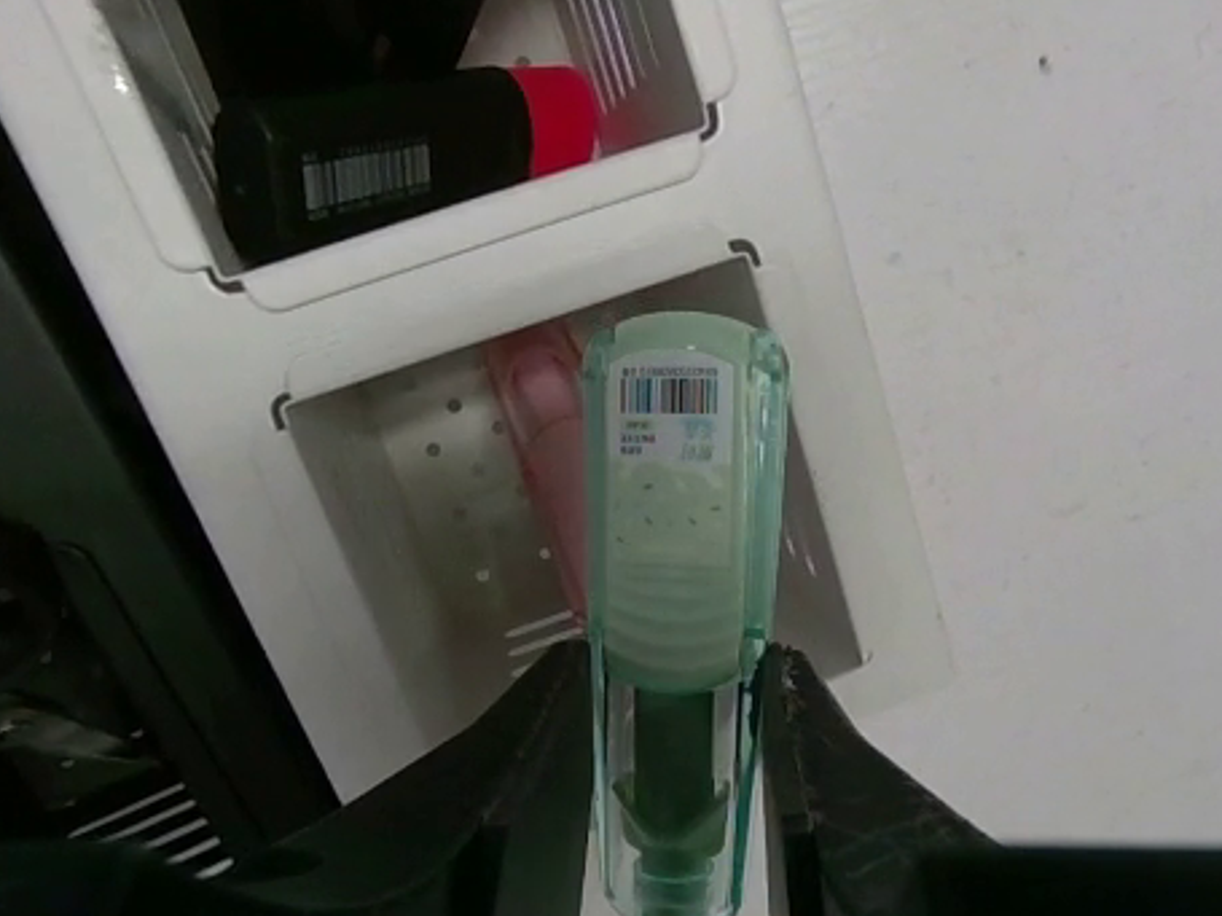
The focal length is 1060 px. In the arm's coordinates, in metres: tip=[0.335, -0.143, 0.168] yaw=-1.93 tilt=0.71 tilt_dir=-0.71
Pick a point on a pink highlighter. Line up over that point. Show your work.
Pink highlighter: pixel (533, 366)
Going straight down, the gripper lands at: (680, 671)
Error right in the image ~ -0.009 m
Error up in the image ~ 0.037 m
Image right, in the arm's axes = (cos(yaw), sin(yaw)) = (cos(-1.93), sin(-1.93)) = (-0.352, -0.936)
Image up, in the arm's axes = (-sin(yaw), cos(yaw)) = (0.936, -0.352)
Move = error right * image right + error up * image up = -0.009 * (-0.352, -0.936) + 0.037 * (0.936, -0.352) = (0.038, -0.005) m
Target = tip + move = (0.335, -0.143) + (0.038, -0.005) = (0.373, -0.148) m
Distance to move = sqrt(0.038**2 + (-0.005)**2) = 0.038 m
Lined up to begin with (within 0.02 m)? 0.038 >= 0.02, so no
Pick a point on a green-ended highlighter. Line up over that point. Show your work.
Green-ended highlighter: pixel (680, 388)
Going straight down, the gripper lands at: (680, 671)
Error right in the image ~ -0.002 m
Error up in the image ~ 0.040 m
Image right, in the arm's axes = (cos(yaw), sin(yaw)) = (cos(-1.93), sin(-1.93)) = (-0.352, -0.936)
Image up, in the arm's axes = (-sin(yaw), cos(yaw)) = (0.936, -0.352)
Move = error right * image right + error up * image up = -0.002 * (-0.352, -0.936) + 0.040 * (0.936, -0.352) = (0.038, -0.012) m
Target = tip + move = (0.335, -0.143) + (0.038, -0.012) = (0.373, -0.155) m
Distance to move = sqrt(0.038**2 + (-0.012)**2) = 0.040 m
Lined up to begin with (within 0.02 m)? 0.040 >= 0.02, so no
